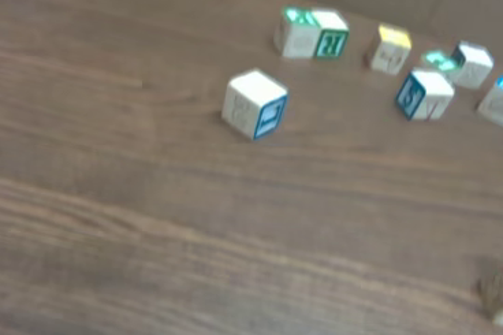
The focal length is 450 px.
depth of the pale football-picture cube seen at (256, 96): 11.4 inches
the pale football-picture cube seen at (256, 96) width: 1.8 inches
